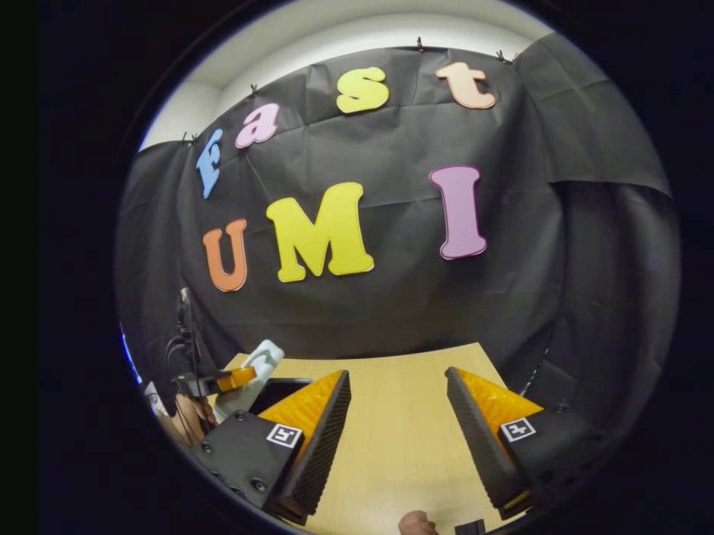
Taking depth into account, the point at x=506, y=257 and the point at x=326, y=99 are 91 cm apart.
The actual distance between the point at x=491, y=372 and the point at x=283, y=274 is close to 78 cm.
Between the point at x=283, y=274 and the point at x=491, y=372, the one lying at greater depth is the point at x=283, y=274.
